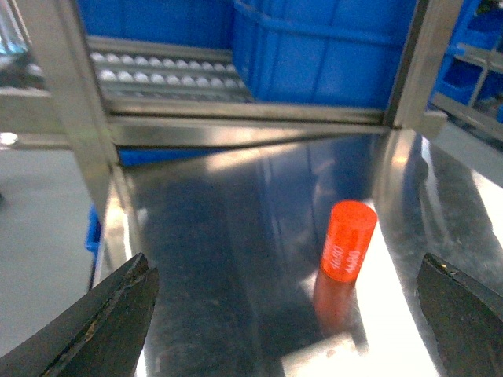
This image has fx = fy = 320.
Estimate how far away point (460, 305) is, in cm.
8.0
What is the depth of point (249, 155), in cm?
58.6
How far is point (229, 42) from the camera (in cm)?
103.0
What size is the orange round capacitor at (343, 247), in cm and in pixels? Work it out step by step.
Physical size ≈ 9.1 cm
Endpoints: (333, 278), (358, 202)
Size in pixels = sqrt((358 - 333)^2 + (278 - 202)^2) = 80 px
